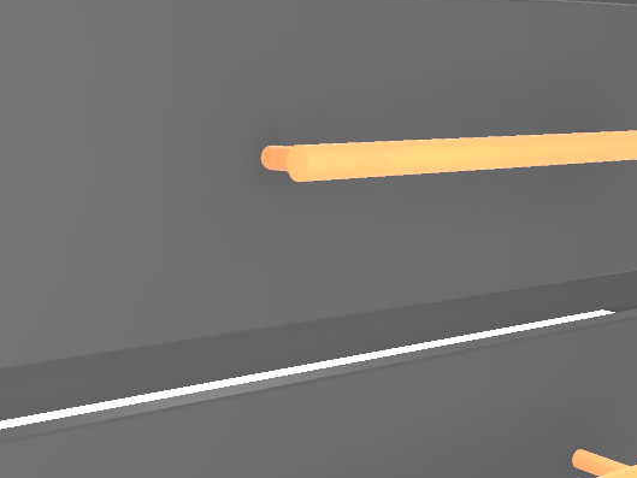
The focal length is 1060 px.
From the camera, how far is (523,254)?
1.354ft

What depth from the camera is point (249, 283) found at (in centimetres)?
34.2

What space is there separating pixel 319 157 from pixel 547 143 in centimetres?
9.6

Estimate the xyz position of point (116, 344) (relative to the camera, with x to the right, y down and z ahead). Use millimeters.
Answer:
(-61, 32, 318)

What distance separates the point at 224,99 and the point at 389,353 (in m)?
0.346

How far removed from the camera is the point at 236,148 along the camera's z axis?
13.15 inches

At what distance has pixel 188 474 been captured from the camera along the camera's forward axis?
337mm

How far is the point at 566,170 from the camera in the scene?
0.422m

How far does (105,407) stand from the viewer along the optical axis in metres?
0.544

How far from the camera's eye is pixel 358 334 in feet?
1.264

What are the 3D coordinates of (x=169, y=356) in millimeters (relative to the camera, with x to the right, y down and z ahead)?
(-48, 38, 342)

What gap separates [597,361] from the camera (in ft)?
1.459

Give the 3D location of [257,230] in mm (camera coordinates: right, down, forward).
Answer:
(-20, -3, 342)

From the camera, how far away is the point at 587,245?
1.421 feet
